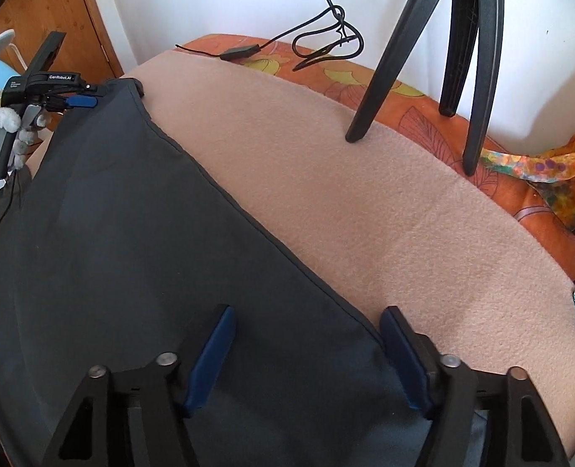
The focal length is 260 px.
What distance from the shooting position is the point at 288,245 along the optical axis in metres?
0.14

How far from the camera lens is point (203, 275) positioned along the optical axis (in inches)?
5.11

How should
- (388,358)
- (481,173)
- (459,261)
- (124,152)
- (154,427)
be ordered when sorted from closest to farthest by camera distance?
(154,427) → (388,358) → (459,261) → (481,173) → (124,152)

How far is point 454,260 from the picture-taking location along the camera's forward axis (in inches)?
4.79

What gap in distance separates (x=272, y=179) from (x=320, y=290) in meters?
0.08

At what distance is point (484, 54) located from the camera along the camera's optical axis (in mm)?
87

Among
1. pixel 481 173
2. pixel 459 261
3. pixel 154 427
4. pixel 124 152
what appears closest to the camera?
pixel 154 427

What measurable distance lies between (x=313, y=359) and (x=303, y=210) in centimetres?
8.1

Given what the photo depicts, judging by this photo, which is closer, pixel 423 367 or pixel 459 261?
pixel 423 367

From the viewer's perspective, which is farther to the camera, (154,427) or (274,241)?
(274,241)

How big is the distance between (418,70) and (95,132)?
35.7 centimetres

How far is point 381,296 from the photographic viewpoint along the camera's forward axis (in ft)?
0.39

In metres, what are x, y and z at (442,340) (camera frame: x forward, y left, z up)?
(0.102, -0.076, -0.053)

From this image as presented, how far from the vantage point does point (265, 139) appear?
0.594 ft

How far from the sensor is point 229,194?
0.15 metres

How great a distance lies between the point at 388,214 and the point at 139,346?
0.521ft

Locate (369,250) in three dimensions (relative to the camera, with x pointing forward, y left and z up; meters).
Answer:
(0.131, -0.043, -0.009)

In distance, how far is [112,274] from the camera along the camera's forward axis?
13.5 centimetres

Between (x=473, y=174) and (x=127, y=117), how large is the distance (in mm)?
334

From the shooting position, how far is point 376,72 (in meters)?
0.13

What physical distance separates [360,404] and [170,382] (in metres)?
0.08

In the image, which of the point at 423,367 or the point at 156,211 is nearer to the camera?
the point at 423,367

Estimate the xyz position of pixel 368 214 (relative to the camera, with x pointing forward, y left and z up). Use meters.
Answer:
(0.141, -0.046, 0.011)
